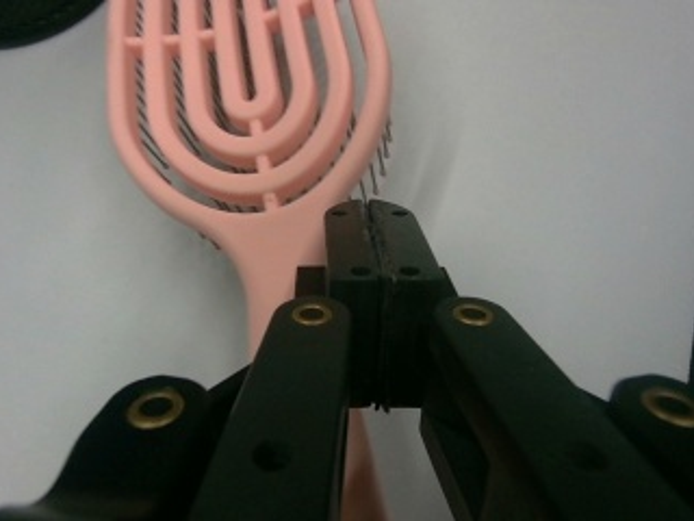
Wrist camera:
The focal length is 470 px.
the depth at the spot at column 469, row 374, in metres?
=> ~0.064 metres
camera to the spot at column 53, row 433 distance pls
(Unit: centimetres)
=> ~11.9 centimetres
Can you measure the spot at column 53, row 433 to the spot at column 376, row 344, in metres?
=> ~0.094 metres
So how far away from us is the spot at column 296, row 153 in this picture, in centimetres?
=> ~10.9 centimetres
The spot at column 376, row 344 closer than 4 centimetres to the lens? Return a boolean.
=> false
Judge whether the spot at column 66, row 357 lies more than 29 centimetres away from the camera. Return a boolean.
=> false
